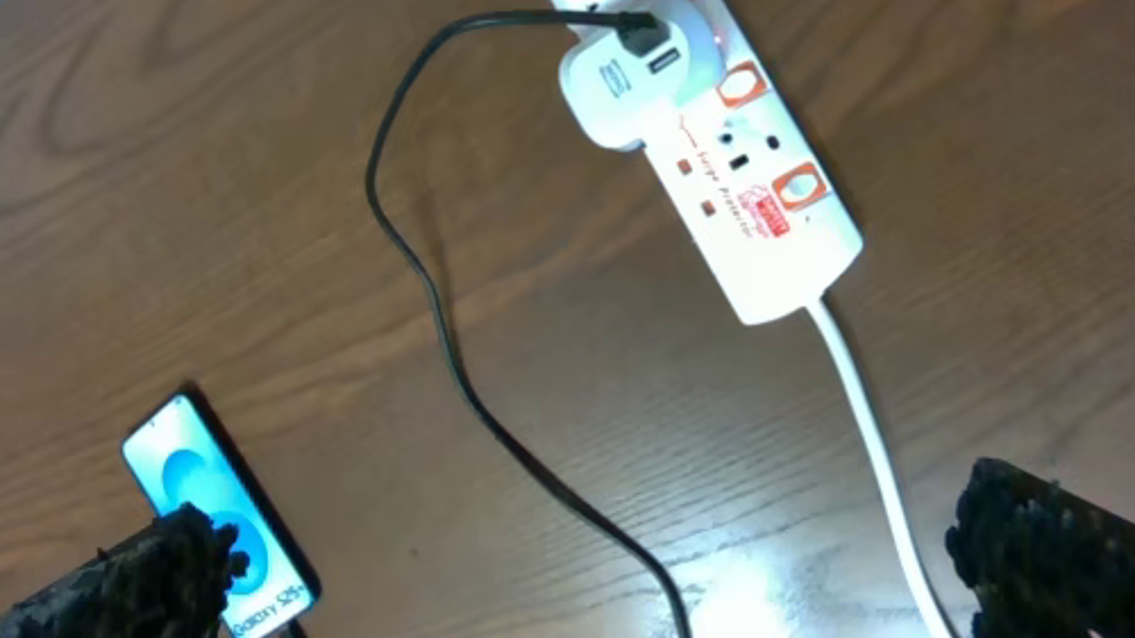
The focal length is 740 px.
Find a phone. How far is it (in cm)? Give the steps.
Location: (182, 455)
Edges: (154, 414), (285, 624)
Size in the image = √((285 - 154)² + (624 - 414)²) = 248 px
Physical size ≈ 15.7 cm
Depth = focal length · physical size / size in the image = 740 · 15.7 / 248 = 46.8 cm
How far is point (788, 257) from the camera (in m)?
0.332
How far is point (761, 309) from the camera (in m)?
0.338
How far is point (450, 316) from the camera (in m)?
0.413
